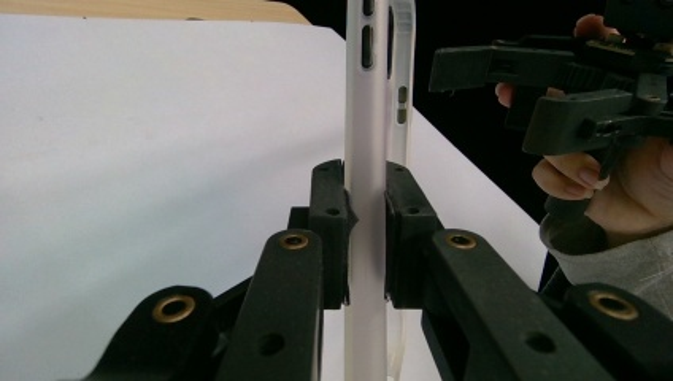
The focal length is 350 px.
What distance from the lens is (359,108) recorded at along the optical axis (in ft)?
0.299

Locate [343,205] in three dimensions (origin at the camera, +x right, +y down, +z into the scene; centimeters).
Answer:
(0.2, 0.4, 8.8)

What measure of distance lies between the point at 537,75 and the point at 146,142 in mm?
268

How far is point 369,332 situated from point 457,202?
1.267 ft

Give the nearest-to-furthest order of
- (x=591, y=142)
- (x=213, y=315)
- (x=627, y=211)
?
1. (x=213, y=315)
2. (x=591, y=142)
3. (x=627, y=211)

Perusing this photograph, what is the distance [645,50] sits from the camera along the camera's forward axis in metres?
0.175

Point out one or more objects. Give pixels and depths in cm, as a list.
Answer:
- case (365, 159): 9.4 cm

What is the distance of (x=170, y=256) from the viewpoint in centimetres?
21.6

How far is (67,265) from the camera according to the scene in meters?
0.184

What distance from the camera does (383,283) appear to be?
0.309ft

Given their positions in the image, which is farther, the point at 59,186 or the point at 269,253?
the point at 59,186

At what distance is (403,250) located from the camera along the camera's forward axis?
8.3 cm

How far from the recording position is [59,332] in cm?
16.6

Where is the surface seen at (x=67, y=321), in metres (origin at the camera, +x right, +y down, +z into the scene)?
(-0.133, 0.065, 0.169)

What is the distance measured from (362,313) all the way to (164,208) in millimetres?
188

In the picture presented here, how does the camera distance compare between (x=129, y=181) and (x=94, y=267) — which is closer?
(x=94, y=267)

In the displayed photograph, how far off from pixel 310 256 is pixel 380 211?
3.0 cm

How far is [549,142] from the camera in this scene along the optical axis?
0.154 metres
